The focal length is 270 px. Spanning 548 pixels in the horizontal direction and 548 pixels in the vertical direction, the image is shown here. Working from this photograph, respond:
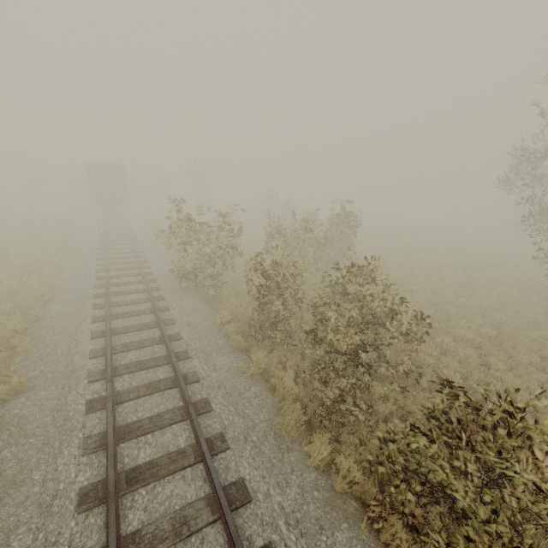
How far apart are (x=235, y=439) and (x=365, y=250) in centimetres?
2123

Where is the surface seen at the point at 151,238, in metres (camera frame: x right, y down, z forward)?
(-8.77, -2.53, 19.55)

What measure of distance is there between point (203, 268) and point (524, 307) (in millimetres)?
17192

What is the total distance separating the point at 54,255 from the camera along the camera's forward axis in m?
15.4

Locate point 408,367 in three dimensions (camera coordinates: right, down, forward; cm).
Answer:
(411, 287, 840)

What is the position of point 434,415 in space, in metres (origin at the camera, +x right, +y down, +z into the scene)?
(2.64, 2.33, 4.50)

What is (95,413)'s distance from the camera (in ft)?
19.6

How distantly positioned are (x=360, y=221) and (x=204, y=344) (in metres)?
13.2

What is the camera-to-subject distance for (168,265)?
15.9 meters

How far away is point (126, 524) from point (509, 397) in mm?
5717

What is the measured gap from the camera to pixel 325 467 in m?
5.68

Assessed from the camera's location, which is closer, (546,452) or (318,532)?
(546,452)

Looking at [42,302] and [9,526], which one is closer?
[9,526]

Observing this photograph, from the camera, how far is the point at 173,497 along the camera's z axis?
459cm

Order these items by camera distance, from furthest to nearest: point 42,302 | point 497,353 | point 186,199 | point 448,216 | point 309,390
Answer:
point 448,216 > point 186,199 > point 42,302 > point 497,353 > point 309,390

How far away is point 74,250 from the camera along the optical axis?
16766 mm

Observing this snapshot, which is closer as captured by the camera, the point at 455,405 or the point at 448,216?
the point at 455,405

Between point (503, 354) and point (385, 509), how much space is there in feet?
30.3

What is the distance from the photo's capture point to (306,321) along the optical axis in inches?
448

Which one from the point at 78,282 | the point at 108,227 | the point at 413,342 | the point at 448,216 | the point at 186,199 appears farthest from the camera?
the point at 448,216

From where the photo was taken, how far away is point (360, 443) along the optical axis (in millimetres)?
6633

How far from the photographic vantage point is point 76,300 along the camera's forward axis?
10.9 meters
